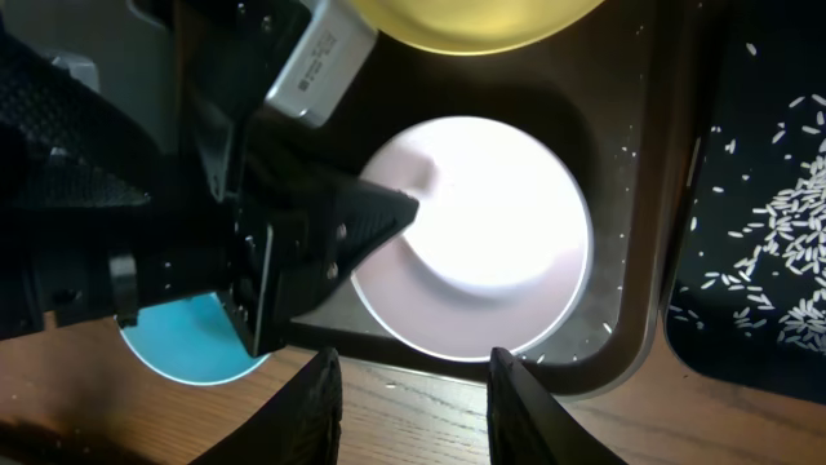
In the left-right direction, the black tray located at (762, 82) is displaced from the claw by 166 mm right.
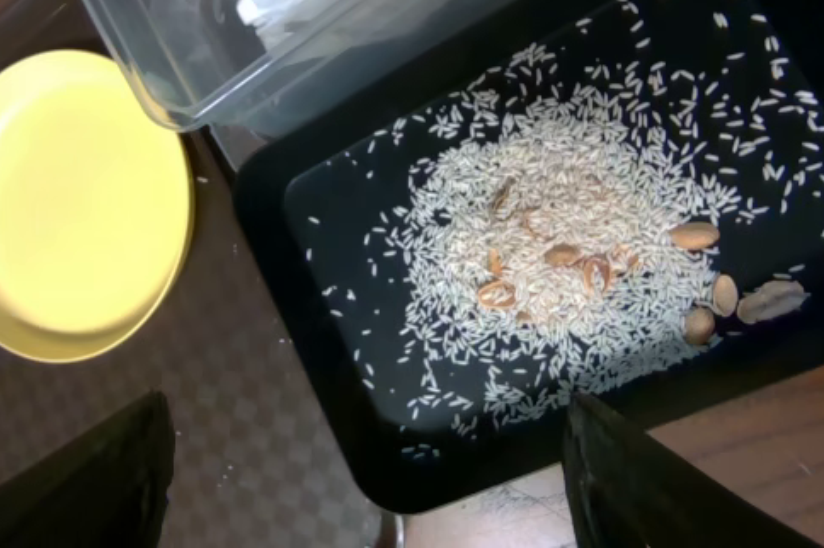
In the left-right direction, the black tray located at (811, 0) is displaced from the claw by 188 mm right.
